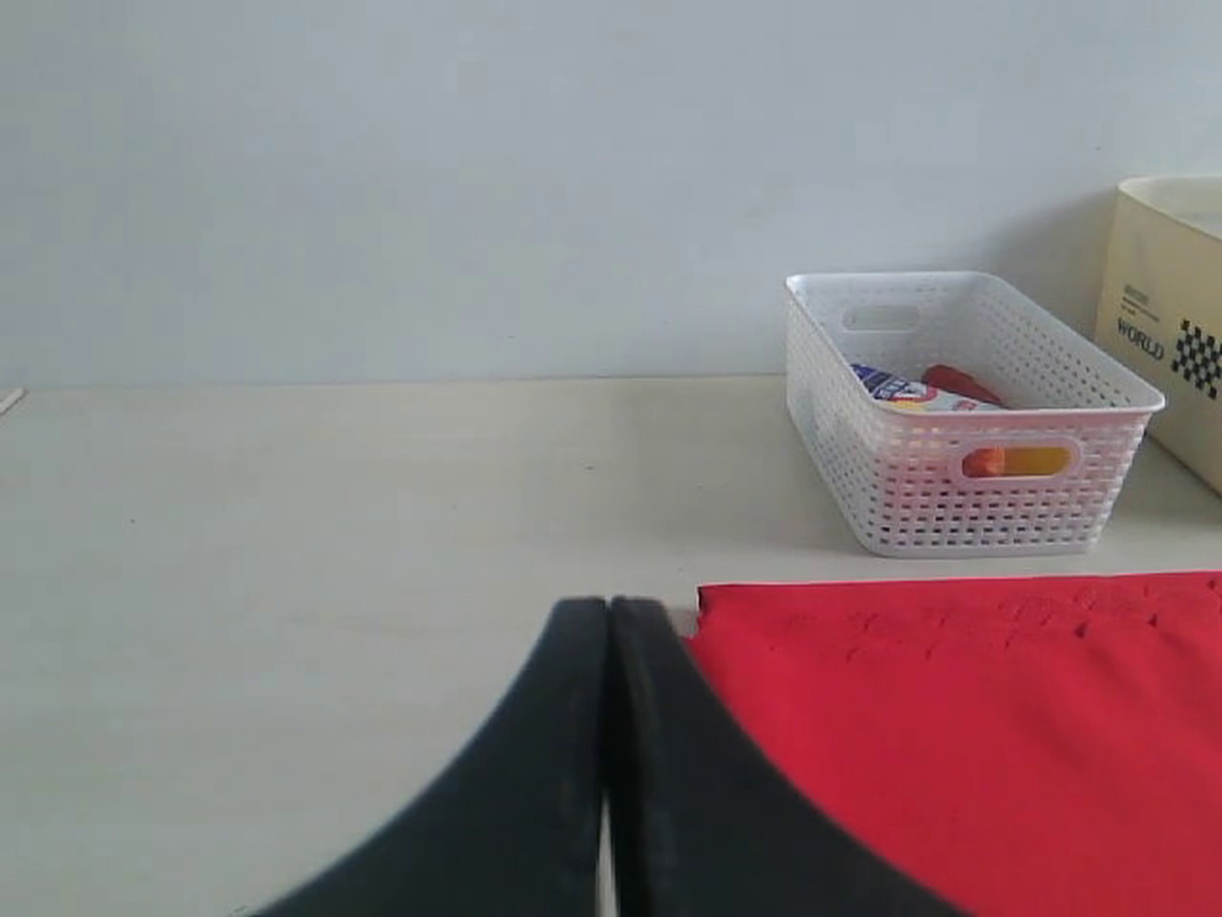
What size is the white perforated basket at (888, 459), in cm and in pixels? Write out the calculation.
Real size ≈ 20.5 cm
Edge pixels: (791, 415), (1150, 415)
Size in the image = 1150 − 791 = 359 px
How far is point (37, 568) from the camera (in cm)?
48.0
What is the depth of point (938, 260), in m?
0.65
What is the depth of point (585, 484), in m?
0.55
